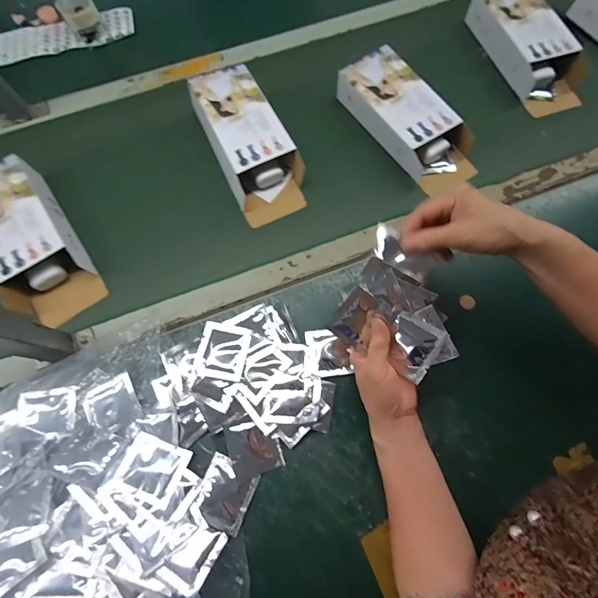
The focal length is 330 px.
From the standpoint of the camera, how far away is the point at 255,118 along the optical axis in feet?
1.647

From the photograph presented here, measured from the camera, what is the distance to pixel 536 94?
1.904 feet

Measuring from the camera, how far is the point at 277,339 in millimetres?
432

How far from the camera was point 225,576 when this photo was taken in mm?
374

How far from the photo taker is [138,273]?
614 mm

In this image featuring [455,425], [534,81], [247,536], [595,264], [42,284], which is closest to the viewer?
[595,264]

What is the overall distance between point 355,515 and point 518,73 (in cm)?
73.7

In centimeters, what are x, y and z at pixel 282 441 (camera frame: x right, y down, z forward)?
(-2.0, 17.9, 41.0)

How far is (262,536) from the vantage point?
1.261 feet

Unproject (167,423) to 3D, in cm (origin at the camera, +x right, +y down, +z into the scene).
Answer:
(-16.5, 15.5, 41.0)

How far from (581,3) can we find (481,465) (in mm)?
846

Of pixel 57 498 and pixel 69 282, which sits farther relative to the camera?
pixel 69 282

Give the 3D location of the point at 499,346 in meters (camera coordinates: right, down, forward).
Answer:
(0.322, 0.076, 0.527)

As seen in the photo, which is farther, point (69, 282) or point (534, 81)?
point (534, 81)

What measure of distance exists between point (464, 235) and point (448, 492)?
0.927 feet

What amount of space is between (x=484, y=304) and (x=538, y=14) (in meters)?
0.516

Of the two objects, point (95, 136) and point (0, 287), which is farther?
point (95, 136)

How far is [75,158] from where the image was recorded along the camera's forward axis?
0.565 meters

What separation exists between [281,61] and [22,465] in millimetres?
795

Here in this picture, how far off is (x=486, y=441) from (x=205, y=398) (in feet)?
1.166

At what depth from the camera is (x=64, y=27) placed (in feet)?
2.107

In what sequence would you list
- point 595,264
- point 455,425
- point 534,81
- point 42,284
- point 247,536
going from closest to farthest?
1. point 595,264
2. point 247,536
3. point 455,425
4. point 42,284
5. point 534,81

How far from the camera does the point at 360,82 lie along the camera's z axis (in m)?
0.523
